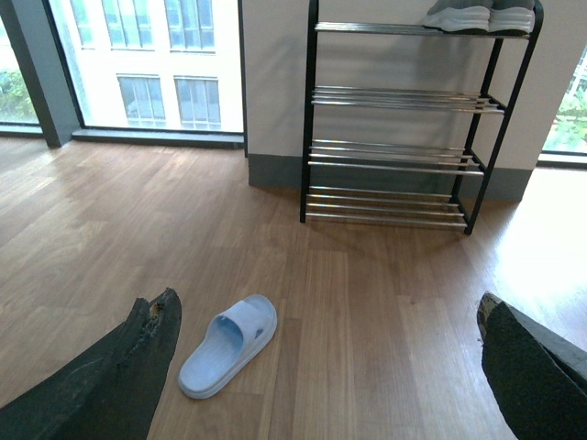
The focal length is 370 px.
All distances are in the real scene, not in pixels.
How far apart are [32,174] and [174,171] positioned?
1.707 feet

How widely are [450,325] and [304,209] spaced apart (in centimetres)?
50.6

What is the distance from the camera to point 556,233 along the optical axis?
106.5 centimetres

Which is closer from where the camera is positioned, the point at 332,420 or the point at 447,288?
the point at 332,420

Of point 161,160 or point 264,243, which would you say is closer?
point 264,243

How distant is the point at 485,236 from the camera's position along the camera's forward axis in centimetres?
103.8

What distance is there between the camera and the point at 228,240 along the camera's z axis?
1.002 meters

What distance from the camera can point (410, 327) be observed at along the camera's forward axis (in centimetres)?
74.6

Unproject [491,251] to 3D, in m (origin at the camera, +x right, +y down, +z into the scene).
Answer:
(0.531, 0.071, 0.976)

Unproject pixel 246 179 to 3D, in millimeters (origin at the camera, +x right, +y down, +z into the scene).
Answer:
(-172, -170, 1351)

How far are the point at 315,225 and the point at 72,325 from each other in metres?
0.650

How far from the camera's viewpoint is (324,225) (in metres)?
1.077

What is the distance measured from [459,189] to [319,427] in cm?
95.0

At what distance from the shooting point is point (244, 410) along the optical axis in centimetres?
59.7

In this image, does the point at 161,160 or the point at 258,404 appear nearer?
the point at 258,404

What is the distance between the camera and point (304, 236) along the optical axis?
102.7cm

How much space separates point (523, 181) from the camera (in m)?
1.195

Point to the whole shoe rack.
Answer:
[400, 129]
